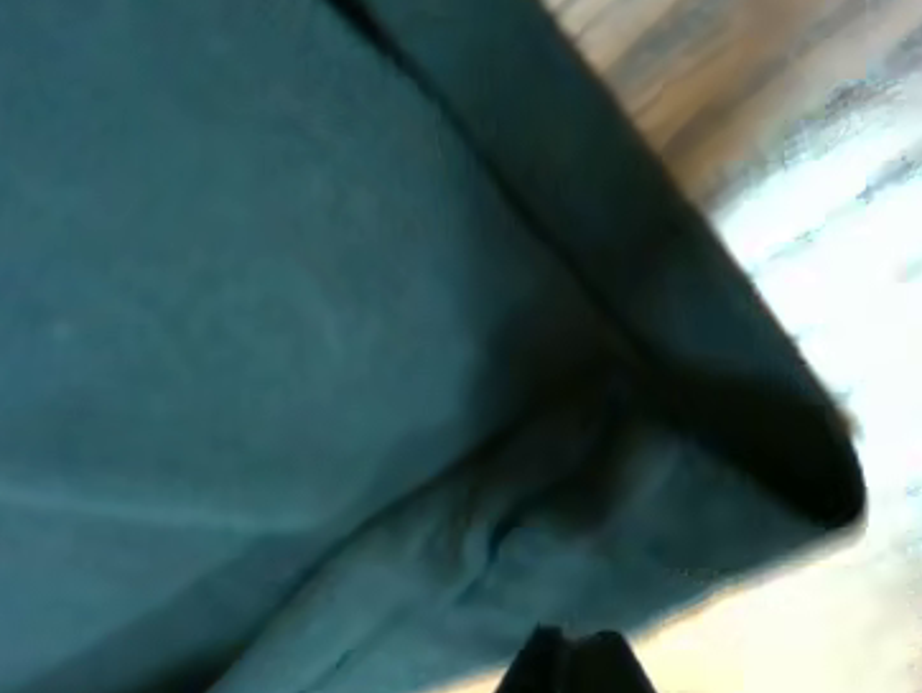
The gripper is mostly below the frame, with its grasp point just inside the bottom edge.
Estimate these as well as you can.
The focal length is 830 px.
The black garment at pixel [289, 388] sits 11.8 centimeters from the camera.
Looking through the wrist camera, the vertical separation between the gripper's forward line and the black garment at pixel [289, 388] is 2.0 centimeters up.
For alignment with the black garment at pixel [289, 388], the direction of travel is left.
